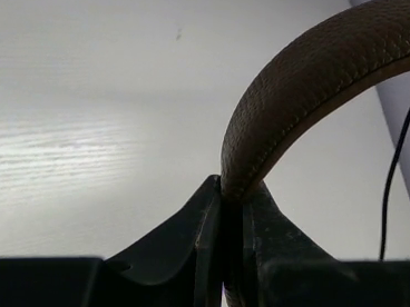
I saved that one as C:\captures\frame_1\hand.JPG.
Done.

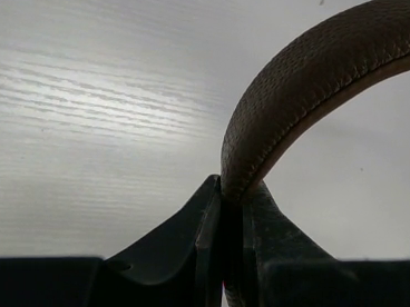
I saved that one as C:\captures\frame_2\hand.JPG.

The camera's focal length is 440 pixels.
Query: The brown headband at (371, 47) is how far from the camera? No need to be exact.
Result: 10 cm
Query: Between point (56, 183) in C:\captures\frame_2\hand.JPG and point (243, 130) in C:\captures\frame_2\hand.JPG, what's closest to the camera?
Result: point (243, 130) in C:\captures\frame_2\hand.JPG
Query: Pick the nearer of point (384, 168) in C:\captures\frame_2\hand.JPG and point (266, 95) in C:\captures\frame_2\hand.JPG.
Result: point (266, 95) in C:\captures\frame_2\hand.JPG
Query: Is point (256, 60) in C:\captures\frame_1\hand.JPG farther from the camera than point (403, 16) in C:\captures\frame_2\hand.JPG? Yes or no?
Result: yes
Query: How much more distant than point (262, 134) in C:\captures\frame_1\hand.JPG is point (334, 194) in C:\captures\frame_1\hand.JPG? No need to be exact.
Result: 52 cm
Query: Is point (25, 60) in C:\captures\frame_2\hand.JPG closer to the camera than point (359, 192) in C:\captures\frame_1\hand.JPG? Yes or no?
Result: yes
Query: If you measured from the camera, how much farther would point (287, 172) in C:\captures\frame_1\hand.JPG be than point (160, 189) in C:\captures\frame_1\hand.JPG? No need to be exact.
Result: 13 cm
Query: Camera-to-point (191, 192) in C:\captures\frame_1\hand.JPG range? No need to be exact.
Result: 47 cm
